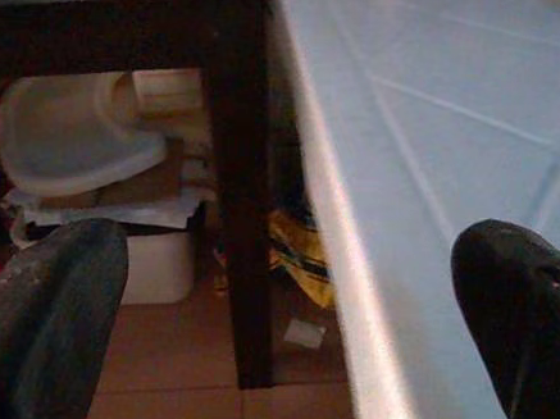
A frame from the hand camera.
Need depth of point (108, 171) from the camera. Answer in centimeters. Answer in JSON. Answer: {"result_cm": 89.2}
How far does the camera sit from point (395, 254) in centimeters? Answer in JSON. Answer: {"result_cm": 17.2}
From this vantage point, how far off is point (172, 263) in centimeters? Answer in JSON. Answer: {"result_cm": 97.5}
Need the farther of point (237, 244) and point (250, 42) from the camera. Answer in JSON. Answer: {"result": "point (237, 244)"}
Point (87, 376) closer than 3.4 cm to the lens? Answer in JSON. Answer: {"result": false}
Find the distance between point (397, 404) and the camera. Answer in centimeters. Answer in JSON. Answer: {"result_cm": 13.3}
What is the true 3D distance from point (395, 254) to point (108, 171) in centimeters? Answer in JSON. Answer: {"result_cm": 79.9}
